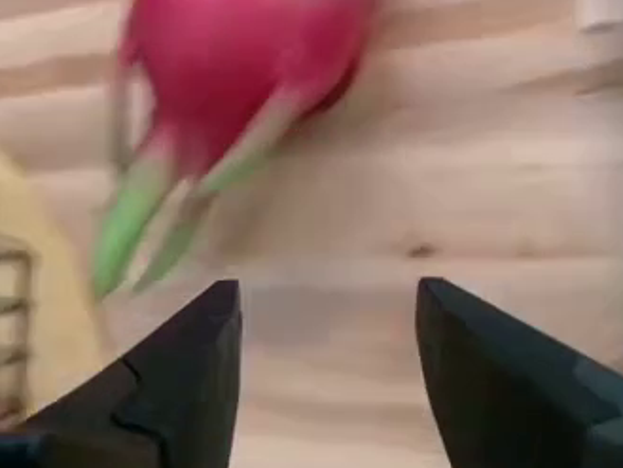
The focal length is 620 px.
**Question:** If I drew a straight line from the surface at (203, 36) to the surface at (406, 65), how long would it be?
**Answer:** 0.102 m.

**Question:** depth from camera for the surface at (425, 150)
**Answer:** 0.268 m.

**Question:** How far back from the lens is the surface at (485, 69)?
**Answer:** 0.260 m.

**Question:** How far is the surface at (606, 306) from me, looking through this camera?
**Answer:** 0.245 m.

